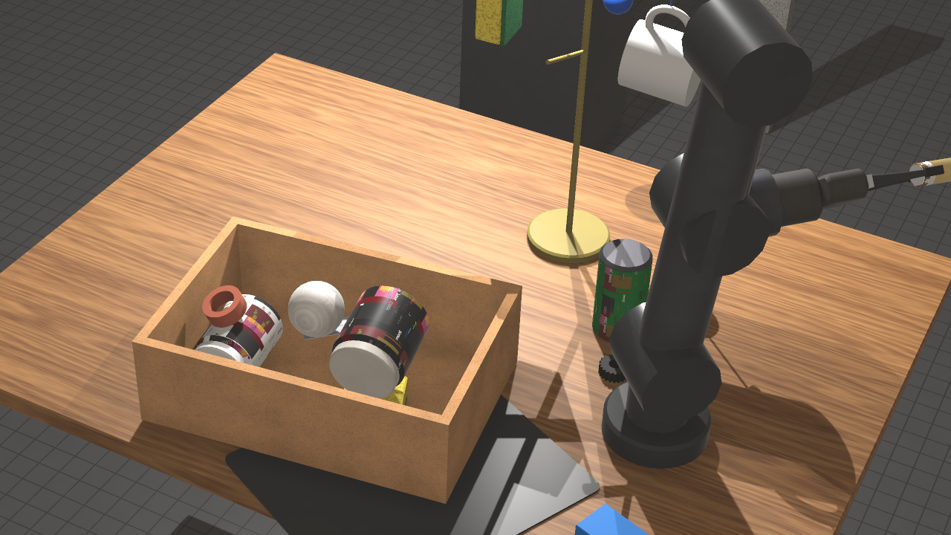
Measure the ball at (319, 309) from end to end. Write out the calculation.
True span ≈ 6.5 cm
Opposite edges: (288, 309), (344, 309)
Span in pixels = 344 - 288 = 56 px
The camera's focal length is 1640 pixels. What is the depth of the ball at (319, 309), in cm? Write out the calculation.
Distance from the camera = focal length × true span / span in pixels = 1640 × 6.5 / 56 = 190.4 cm
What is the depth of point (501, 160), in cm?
238.3
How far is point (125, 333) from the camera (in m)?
2.046
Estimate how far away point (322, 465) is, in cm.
186.0
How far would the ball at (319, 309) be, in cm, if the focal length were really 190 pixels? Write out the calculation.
Distance from the camera = focal length × true span / span in pixels = 190 × 6.5 / 56 = 22.1 cm
